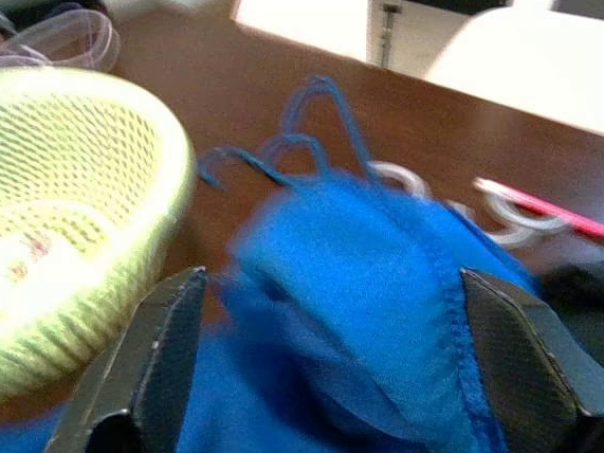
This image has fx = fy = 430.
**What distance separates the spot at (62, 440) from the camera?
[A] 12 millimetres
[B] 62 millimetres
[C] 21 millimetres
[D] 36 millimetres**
B

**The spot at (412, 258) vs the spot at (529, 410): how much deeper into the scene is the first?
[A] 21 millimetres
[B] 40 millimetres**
B

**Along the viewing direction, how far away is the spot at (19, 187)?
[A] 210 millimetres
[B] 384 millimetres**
B

